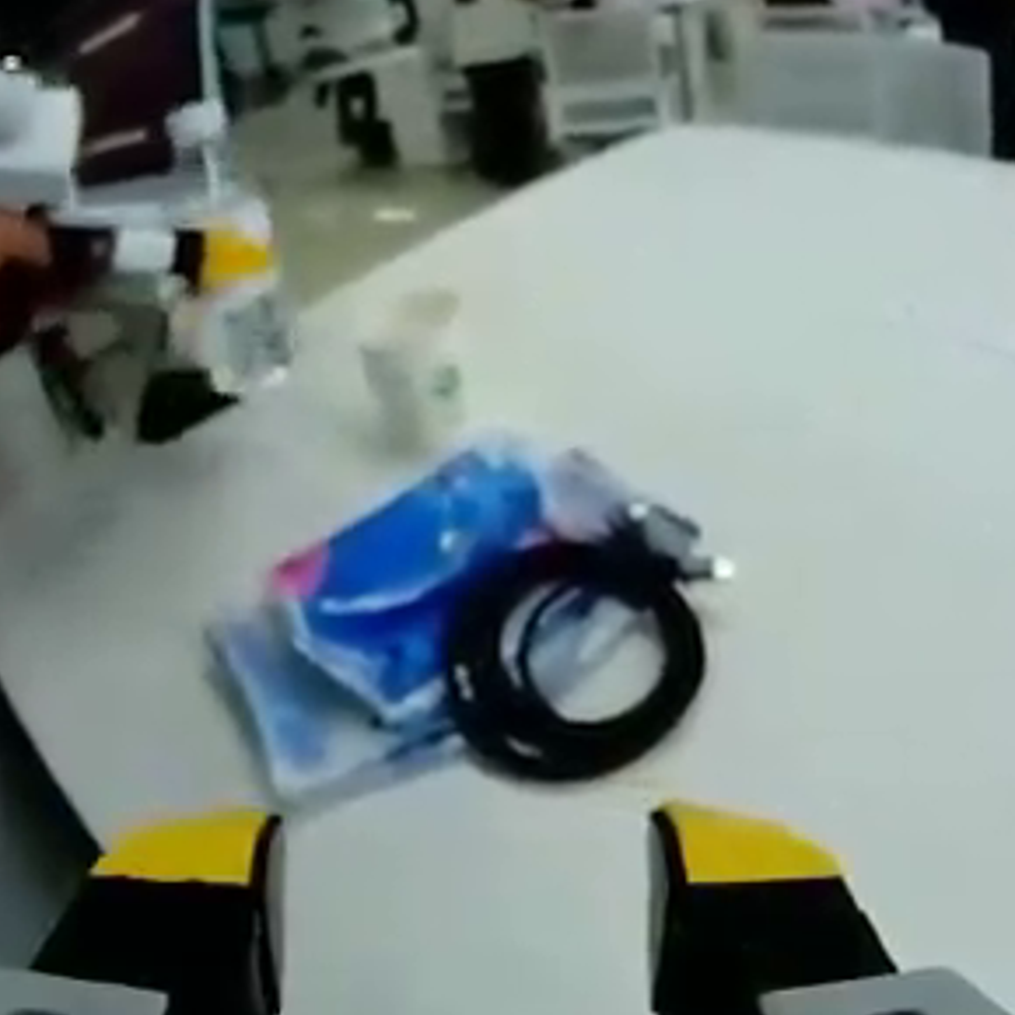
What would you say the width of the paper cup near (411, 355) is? 5.2 centimetres.
